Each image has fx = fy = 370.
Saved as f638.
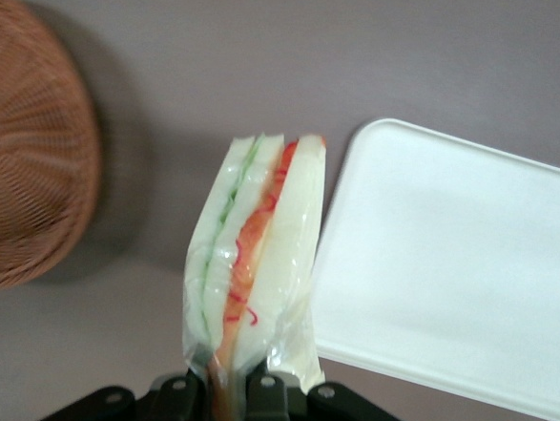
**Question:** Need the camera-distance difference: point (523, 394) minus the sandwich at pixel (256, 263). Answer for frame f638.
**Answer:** 27.7 centimeters

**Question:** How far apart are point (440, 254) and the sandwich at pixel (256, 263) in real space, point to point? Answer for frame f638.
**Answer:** 30.2 centimeters

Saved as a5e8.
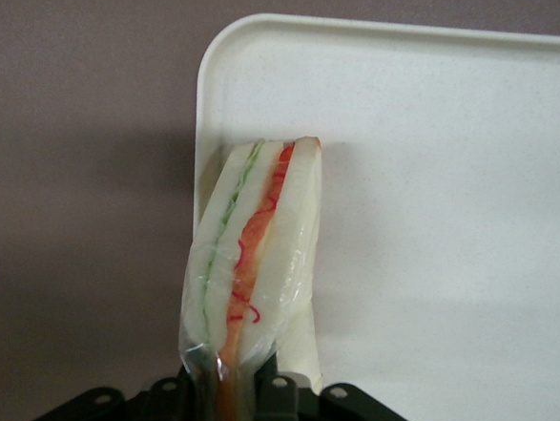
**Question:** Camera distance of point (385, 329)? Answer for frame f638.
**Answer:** 40.6 centimeters

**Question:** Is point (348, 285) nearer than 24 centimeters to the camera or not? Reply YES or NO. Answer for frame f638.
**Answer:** NO

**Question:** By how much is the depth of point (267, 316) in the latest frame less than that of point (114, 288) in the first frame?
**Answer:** 30.0 centimeters

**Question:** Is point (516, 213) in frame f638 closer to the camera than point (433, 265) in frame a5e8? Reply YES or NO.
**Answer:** NO

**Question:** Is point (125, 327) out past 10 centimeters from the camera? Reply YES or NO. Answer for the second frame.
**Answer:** YES

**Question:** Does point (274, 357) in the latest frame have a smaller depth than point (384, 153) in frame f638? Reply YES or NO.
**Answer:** YES

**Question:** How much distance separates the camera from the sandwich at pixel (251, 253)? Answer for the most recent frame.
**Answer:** 13.7 centimeters

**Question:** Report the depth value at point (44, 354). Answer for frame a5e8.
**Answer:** 25.1 centimeters

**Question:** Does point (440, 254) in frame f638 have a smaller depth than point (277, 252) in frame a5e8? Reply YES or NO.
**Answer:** NO

